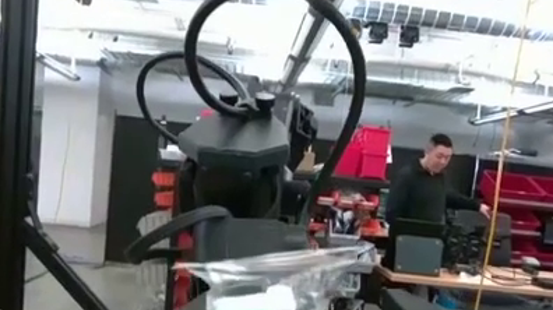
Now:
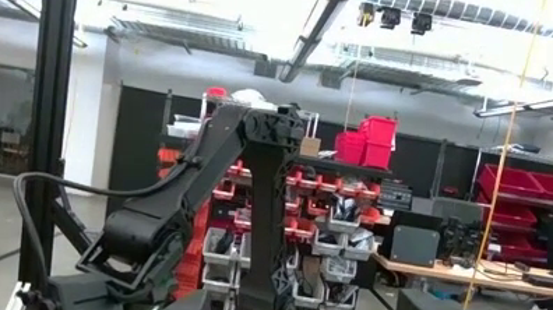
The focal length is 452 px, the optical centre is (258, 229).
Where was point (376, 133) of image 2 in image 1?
[370, 143]
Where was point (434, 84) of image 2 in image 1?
[427, 95]
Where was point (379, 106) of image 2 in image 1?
[372, 120]
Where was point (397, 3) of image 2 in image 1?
[383, 17]
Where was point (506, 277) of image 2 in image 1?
[515, 282]
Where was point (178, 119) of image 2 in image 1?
[170, 142]
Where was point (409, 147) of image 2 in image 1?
[406, 158]
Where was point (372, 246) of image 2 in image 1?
[374, 258]
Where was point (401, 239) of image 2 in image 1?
[404, 249]
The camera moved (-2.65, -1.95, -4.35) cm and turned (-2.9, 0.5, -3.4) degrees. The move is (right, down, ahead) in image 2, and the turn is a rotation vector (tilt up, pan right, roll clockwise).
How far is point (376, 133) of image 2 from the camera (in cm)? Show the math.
Same point in image 1: (370, 143)
Lens distortion: small
Without the rotation = (370, 143) rotated by (2.9, -0.5, 3.4) degrees = (373, 126)
Parallax in y = 126 − 133 = -7 px, too small to triangulate
Estimated depth ≈ 222.5 cm
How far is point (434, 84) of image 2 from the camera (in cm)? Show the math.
Same point in image 1: (427, 95)
Lens distortion: small
Without the rotation = (427, 95) rotated by (2.9, -0.5, 3.4) degrees = (434, 81)
Parallax in y = 81 − 84 = -3 px, too small to triangulate
Estimated depth ≈ 484.8 cm
